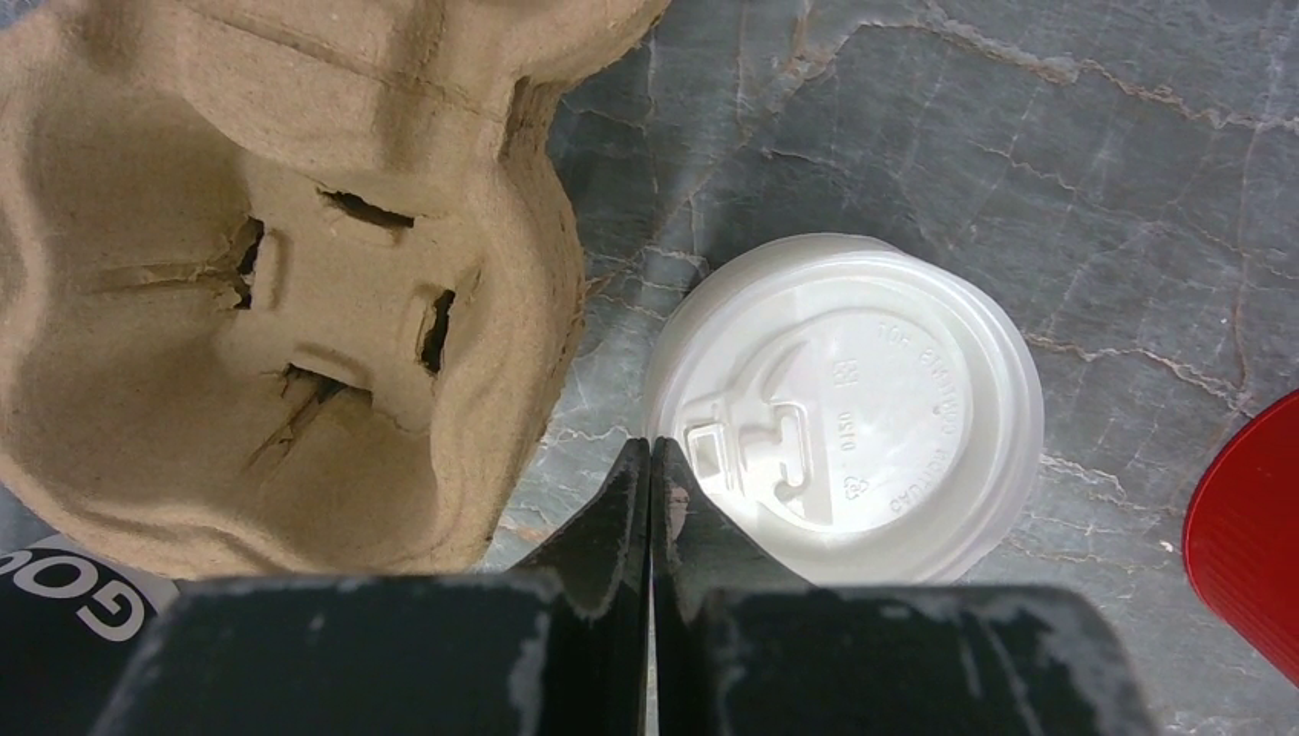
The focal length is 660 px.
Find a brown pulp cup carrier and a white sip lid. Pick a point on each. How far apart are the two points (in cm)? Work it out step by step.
Brown pulp cup carrier: at (290, 252), depth ≈ 15.3 cm
White sip lid: at (846, 390), depth ≈ 15.4 cm
Offset in the image plane ≈ 13.3 cm
Depth offset = 15.4 − 15.3 = 0.1 cm
Total distance = √(offset in the image plane² + depth offset²) = √(13.3² + 0.1²) = 13.3 cm
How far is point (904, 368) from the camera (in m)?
0.152
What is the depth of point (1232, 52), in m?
0.164
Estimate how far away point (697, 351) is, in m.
0.151
